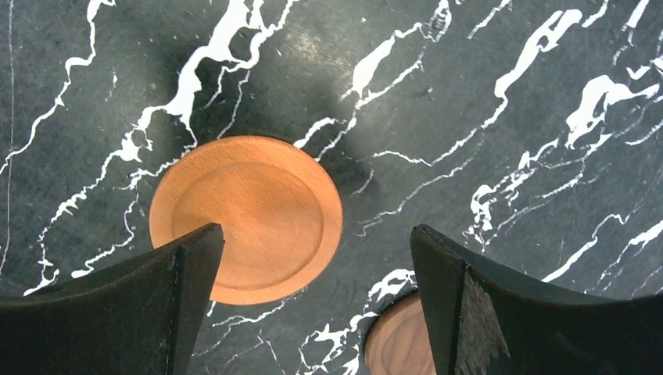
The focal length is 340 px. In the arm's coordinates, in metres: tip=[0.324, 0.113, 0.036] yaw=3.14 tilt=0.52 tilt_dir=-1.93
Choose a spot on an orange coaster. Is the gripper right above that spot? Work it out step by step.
Orange coaster: pixel (246, 219)
Going straight down, the gripper lands at: (308, 213)
Offset right in the picture ≈ -0.029 m
Offset up in the picture ≈ -0.001 m
Picture right, in the arm's axes = (cos(yaw), sin(yaw)) = (cos(3.14), sin(3.14)) = (-1.000, 0.002)
Picture up, in the arm's axes = (-sin(yaw), cos(yaw)) = (-0.002, -1.000)
Move = offset right × picture right + offset up × picture up = -0.029 × (-1.000, 0.002) + (-0.001) × (-0.002, -1.000) = (0.029, 0.001) m
Target = tip + move = (0.324, 0.113) + (0.029, 0.001) = (0.353, 0.114) m
Distance to move = √(0.029² + 0.001²) = 0.029 m
Lined up (within 0.02 m)? 0.029 ≥ 0.02, so no
